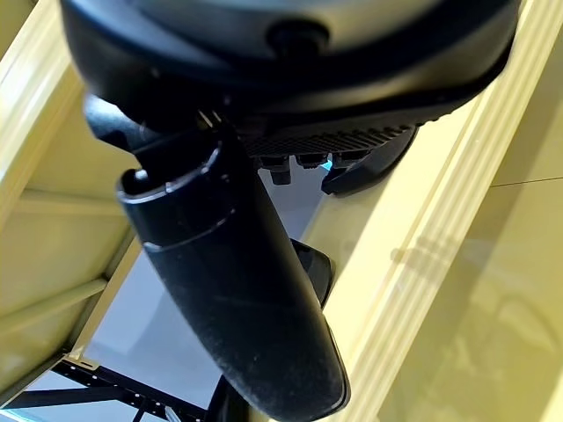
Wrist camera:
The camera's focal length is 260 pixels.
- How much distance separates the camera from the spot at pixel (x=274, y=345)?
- It's 7.8 cm away.
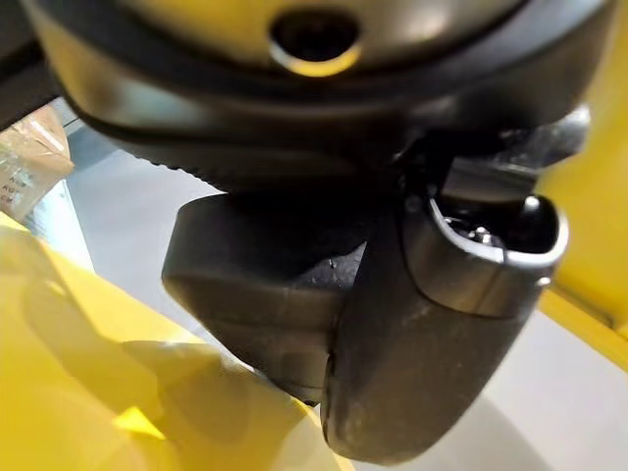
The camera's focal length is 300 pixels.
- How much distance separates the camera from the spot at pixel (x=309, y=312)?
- It's 7.4 cm away.
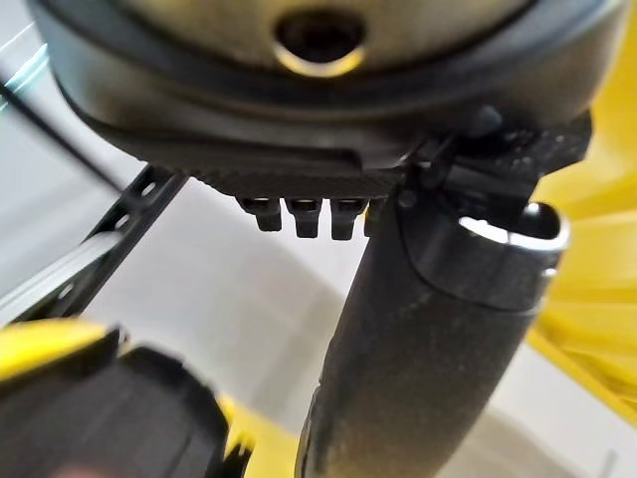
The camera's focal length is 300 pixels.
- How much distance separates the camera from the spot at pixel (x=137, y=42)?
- It's 4.0 cm away.
